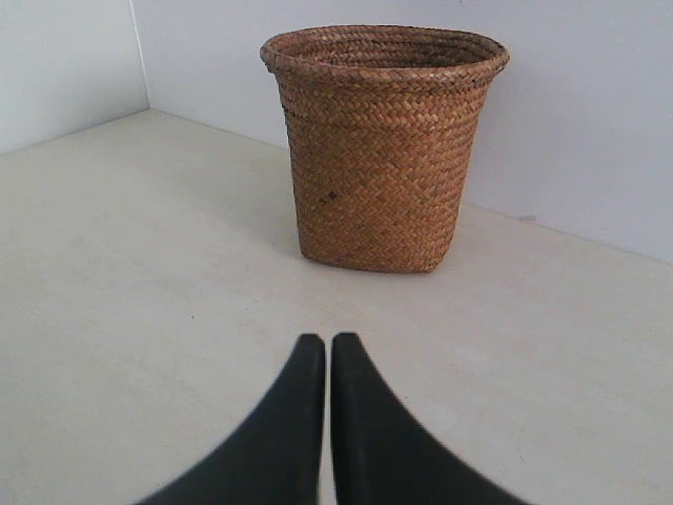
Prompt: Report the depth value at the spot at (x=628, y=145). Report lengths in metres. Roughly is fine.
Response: 0.59 m.

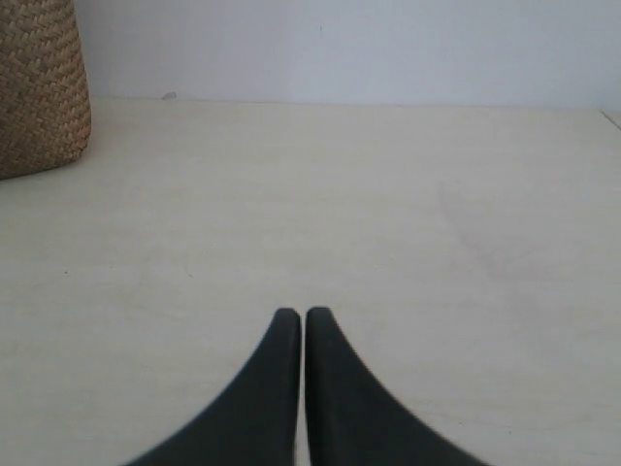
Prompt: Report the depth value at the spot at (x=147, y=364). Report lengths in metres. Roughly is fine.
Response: 0.31 m.

